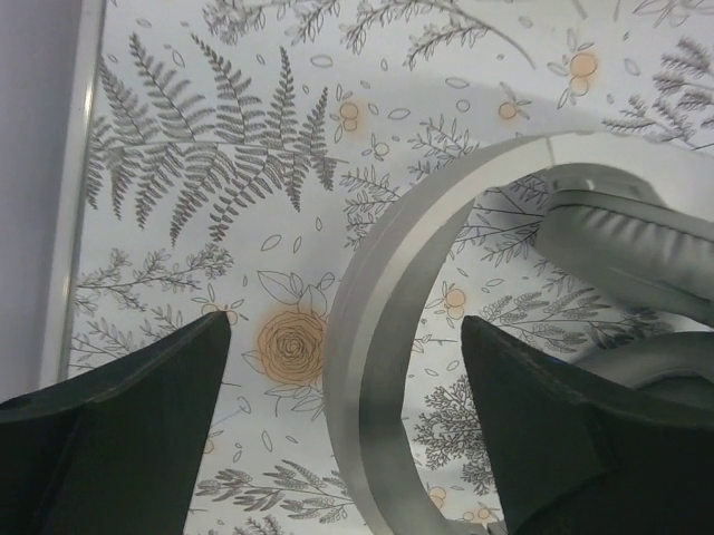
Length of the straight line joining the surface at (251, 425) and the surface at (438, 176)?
0.17 m
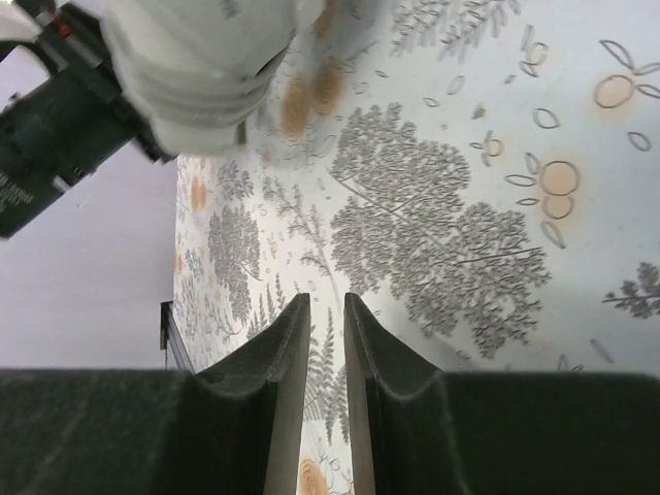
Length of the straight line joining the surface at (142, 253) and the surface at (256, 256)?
0.41 m
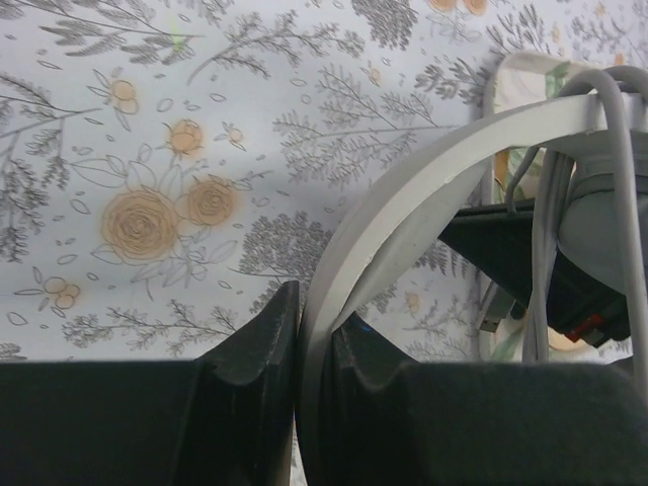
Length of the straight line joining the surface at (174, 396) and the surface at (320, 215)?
0.25 m
